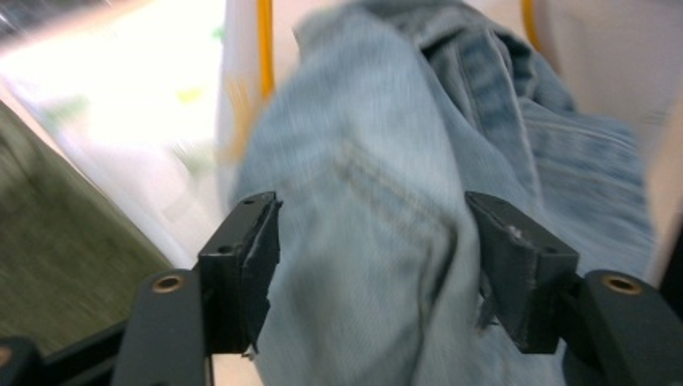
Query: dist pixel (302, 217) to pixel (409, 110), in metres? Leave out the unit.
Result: 0.05
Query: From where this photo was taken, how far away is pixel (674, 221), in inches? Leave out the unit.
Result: 9
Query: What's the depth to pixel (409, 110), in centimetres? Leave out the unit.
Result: 10
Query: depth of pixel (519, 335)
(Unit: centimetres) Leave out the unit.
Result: 7
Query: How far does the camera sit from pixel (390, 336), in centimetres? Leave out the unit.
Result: 9
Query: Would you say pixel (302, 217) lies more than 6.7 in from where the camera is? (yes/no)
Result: no
